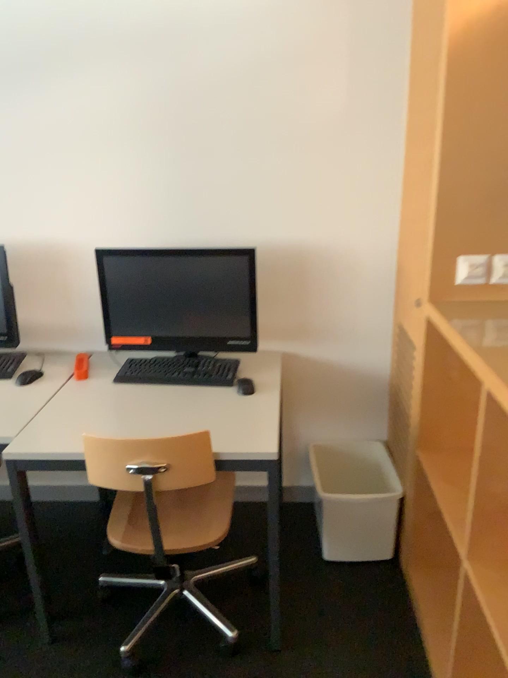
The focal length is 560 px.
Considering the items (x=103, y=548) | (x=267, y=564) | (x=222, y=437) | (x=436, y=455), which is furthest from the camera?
(x=103, y=548)

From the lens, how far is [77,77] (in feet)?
6.67

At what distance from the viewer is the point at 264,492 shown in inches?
89.5

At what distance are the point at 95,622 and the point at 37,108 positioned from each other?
1846 mm

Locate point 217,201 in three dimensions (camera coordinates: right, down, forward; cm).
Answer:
(-14, -50, 215)

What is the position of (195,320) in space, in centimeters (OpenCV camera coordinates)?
(-21, -4, 206)

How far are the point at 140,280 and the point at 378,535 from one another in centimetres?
130

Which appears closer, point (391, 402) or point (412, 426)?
point (412, 426)

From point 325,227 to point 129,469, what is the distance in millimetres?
1161

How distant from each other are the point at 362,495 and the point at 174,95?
161 centimetres

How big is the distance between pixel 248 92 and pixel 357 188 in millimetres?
522

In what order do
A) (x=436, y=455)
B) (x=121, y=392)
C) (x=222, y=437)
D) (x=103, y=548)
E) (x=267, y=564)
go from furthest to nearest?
(x=103, y=548) > (x=267, y=564) > (x=121, y=392) > (x=436, y=455) > (x=222, y=437)

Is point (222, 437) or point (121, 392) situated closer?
point (222, 437)

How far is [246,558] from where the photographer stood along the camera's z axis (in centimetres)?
218

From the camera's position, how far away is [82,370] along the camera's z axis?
2135mm

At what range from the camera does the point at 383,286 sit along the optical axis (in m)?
2.22

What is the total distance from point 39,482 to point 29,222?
1191 mm

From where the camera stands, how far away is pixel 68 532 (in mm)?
2344

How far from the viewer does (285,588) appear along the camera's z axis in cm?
204

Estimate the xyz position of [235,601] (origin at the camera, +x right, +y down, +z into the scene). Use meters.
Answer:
(-0.06, 0.95, 1.98)

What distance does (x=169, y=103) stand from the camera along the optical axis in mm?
2035

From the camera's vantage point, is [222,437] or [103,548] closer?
[222,437]

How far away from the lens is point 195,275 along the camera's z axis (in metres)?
2.00
